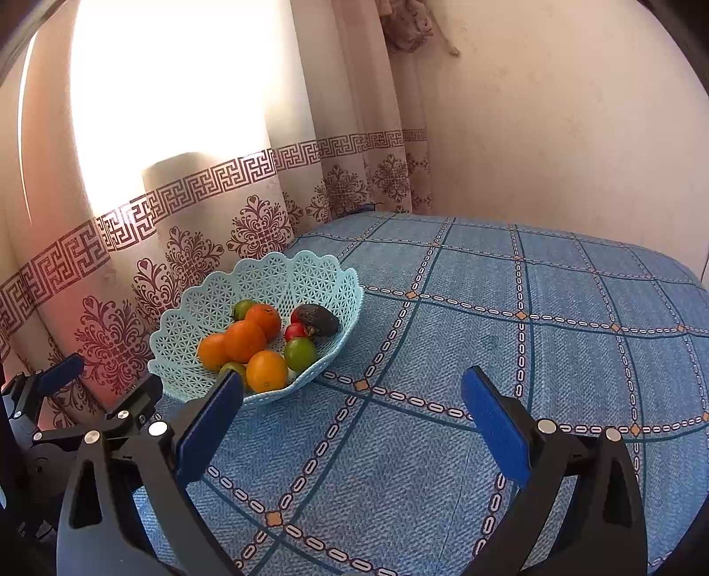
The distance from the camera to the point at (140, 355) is 10in.
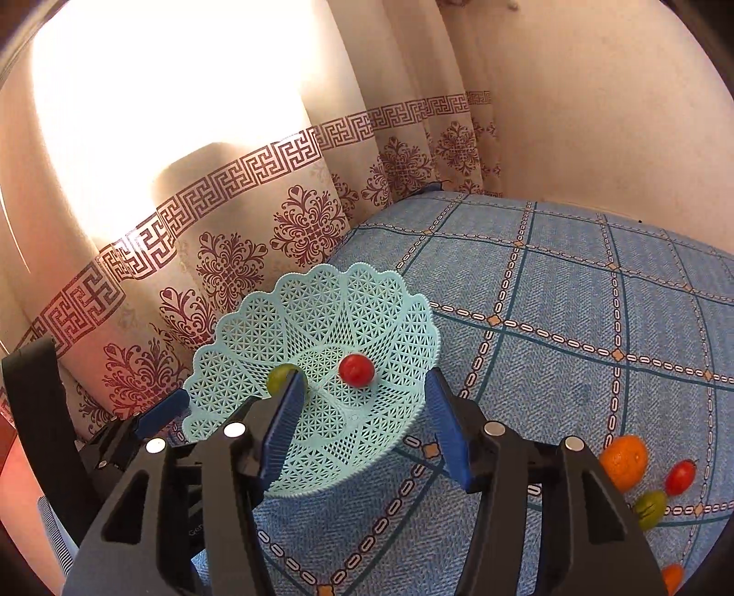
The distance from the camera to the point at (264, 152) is 13in.
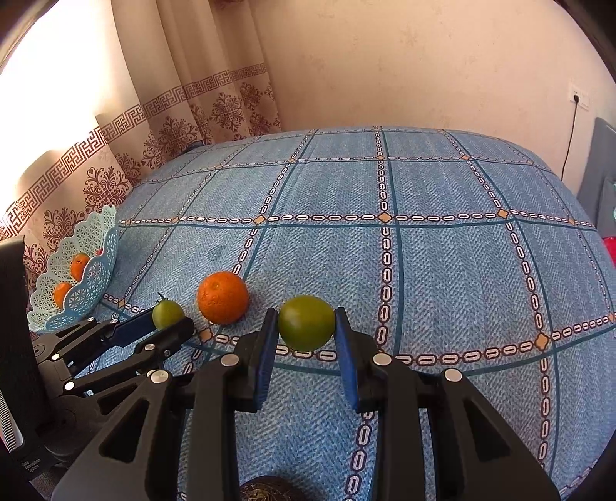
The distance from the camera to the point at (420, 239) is 7in.
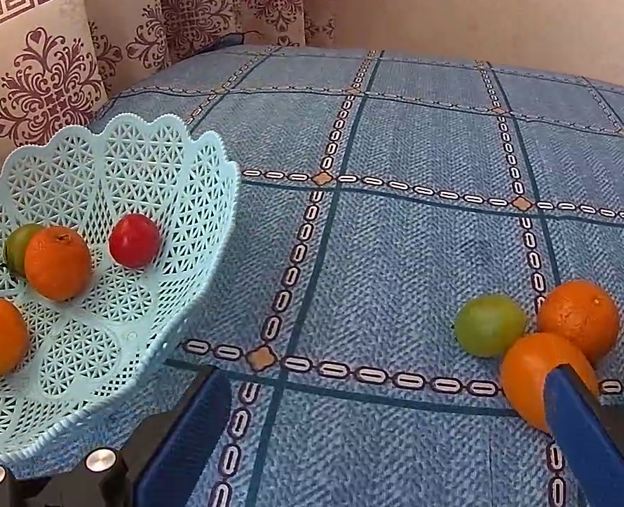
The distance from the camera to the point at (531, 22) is 34in.
